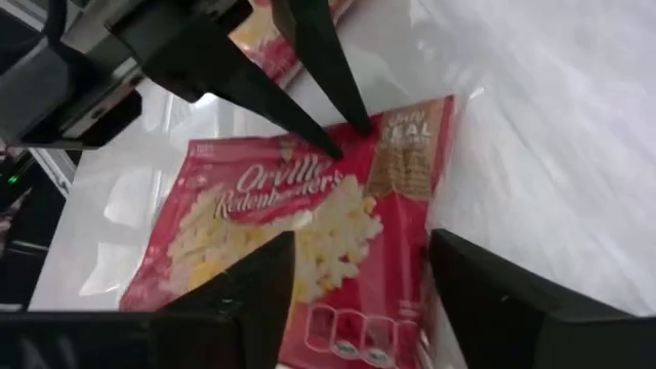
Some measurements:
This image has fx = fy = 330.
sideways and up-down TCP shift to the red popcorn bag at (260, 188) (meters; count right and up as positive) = -0.041, 0.003
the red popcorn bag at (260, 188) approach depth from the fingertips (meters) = 0.042
